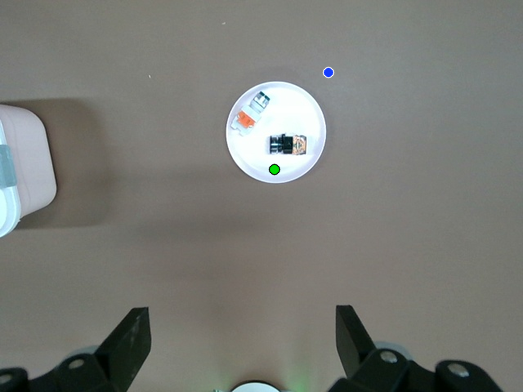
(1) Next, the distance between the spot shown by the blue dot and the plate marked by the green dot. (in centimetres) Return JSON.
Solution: {"answer_cm": 20.2}
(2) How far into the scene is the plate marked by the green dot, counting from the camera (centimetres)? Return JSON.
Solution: {"answer_cm": 61.0}
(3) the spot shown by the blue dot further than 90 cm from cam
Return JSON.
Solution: {"answer": false}
